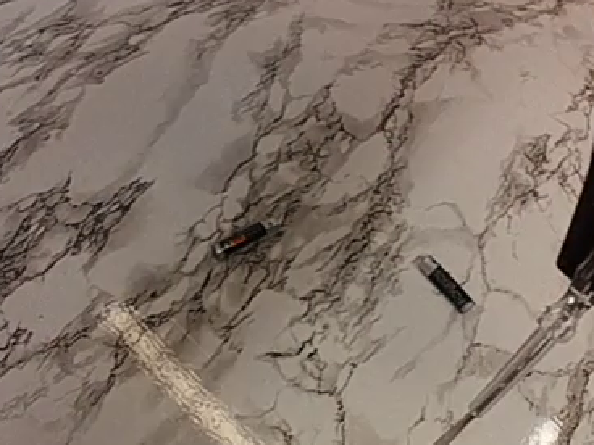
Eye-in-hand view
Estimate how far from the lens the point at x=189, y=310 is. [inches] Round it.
12in.
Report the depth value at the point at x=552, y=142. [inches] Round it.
16in.
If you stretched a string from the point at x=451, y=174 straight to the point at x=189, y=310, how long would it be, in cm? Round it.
20cm.
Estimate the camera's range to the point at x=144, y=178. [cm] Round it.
34cm.
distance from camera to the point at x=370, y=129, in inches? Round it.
15in.
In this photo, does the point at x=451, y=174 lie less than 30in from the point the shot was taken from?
Yes.
